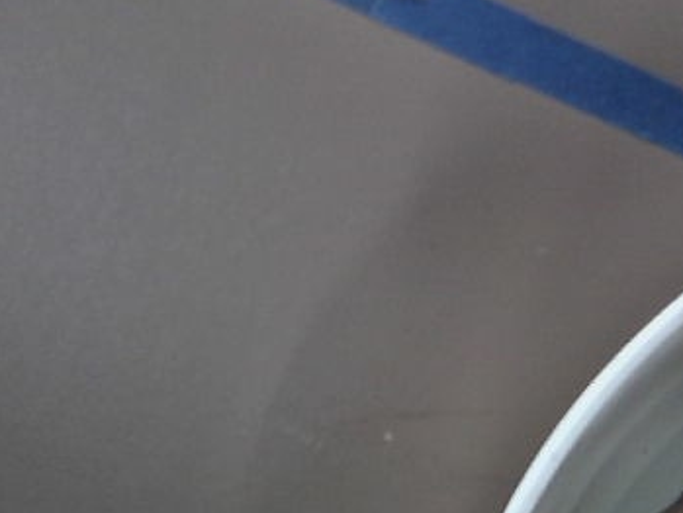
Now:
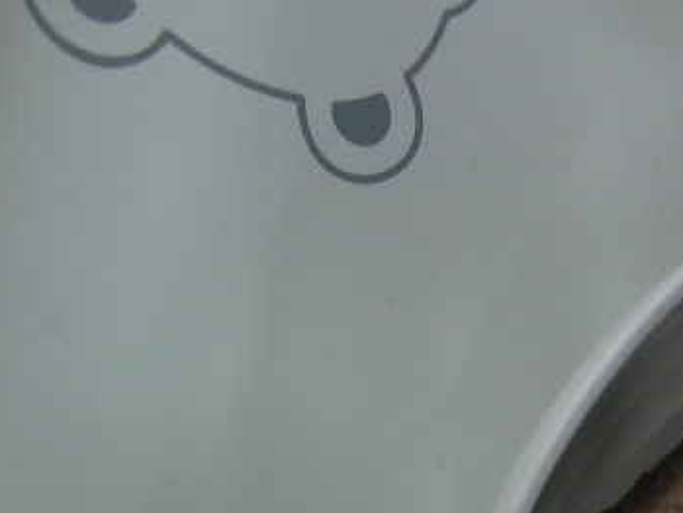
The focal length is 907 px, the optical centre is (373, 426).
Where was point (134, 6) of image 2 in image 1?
out of view
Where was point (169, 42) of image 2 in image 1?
out of view
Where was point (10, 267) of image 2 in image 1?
out of view
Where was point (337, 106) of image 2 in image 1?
out of view
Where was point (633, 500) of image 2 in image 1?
moved
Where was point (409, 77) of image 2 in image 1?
out of view
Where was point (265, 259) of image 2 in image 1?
out of view
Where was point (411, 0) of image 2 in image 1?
out of view
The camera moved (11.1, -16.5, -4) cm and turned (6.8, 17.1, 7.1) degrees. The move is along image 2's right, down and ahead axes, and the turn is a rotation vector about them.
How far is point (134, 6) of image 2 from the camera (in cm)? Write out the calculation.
Match in image 1: out of view, so can't triangulate
Depth by eye ≈ 21.3 cm
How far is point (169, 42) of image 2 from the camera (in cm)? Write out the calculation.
Match in image 1: out of view, so can't triangulate
Depth by eye ≈ 21.7 cm
